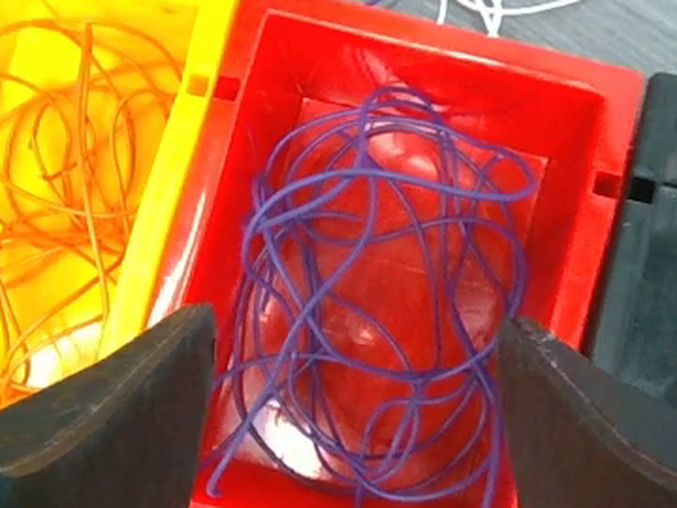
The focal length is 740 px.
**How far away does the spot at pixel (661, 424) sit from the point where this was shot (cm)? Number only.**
8.7

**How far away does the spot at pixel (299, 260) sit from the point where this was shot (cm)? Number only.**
27.7

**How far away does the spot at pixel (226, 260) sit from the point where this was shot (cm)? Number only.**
23.9

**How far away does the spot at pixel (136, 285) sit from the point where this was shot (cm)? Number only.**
21.2

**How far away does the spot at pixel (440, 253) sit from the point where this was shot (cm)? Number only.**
27.7

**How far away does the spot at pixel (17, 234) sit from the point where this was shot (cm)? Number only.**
28.8

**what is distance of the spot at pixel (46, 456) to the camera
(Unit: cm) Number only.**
7.7

